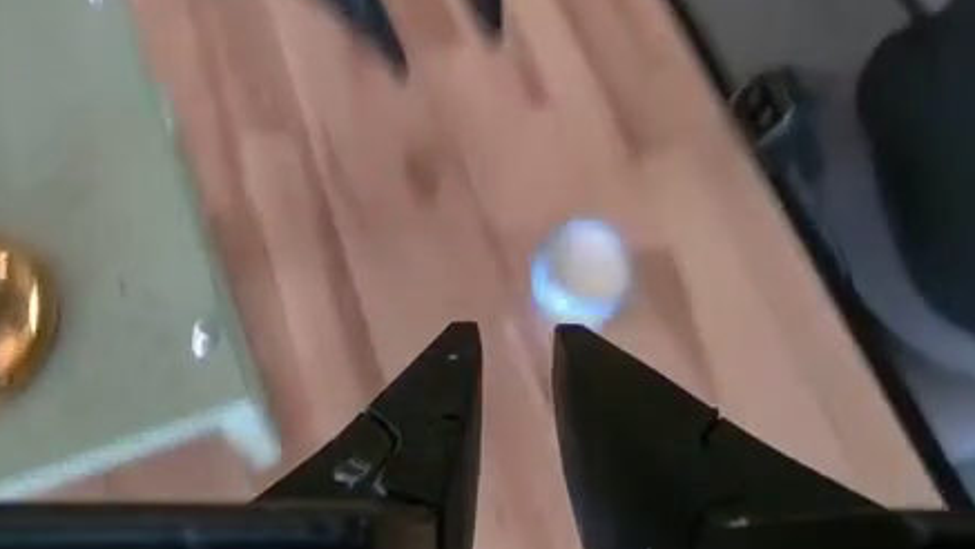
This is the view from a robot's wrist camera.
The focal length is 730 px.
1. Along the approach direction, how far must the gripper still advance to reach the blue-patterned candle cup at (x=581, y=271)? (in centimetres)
31.6 centimetres.
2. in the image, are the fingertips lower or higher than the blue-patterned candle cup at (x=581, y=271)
Lower.
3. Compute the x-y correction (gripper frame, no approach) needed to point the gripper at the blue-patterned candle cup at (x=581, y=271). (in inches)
Right: 2.4 inches, down: 4.5 inches.
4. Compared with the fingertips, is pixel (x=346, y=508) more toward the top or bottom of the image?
Bottom.
